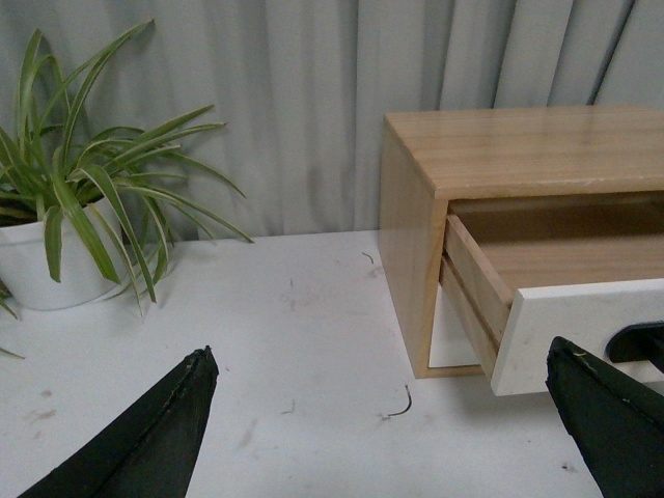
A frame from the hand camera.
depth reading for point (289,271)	0.593 meters.
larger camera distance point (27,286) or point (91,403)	Point (27,286).
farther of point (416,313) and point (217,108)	Point (217,108).
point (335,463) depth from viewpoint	0.343 meters.
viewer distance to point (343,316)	0.505 meters.
